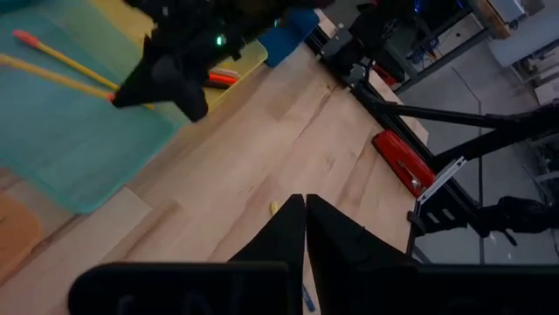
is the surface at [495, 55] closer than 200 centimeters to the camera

nope

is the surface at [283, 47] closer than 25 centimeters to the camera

nope

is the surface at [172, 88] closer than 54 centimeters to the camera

yep

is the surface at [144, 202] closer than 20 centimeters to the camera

nope

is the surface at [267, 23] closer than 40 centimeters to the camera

yep

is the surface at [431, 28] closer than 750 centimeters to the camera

yep

